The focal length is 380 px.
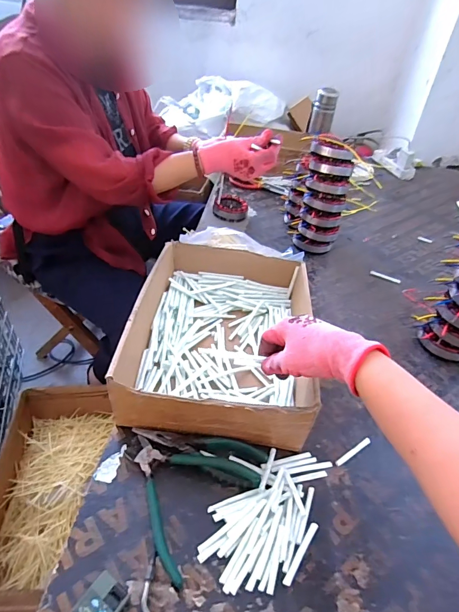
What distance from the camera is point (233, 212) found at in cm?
90.9

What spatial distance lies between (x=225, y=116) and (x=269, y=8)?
26.14 inches

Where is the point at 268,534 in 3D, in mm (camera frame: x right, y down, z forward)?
(39, 231, 384)

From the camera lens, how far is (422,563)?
38.7 centimetres

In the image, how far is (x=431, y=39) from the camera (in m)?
1.262

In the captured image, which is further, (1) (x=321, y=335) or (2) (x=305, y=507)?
(2) (x=305, y=507)

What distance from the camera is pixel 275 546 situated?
0.379 meters

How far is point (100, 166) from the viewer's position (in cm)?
69.5

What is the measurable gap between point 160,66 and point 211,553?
1810 millimetres

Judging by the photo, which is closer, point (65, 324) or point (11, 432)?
point (11, 432)

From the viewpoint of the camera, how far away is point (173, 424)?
0.456 meters

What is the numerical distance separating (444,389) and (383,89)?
156.0 centimetres

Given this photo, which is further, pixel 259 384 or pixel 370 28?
pixel 370 28

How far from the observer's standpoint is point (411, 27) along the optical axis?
1.521 m

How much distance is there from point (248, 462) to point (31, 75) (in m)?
0.715

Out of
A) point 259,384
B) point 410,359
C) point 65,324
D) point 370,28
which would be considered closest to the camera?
point 259,384

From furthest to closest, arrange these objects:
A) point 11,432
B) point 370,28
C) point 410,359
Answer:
point 370,28, point 11,432, point 410,359

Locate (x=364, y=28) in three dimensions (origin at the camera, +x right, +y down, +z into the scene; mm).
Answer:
(560, -1154, 1581)

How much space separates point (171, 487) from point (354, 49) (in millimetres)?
1878

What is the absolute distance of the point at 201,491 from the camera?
0.423 m

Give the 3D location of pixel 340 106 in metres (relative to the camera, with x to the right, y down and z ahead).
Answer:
(0.513, -0.920, 1.753)

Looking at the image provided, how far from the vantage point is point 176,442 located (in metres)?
0.450

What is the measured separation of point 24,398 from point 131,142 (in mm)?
625
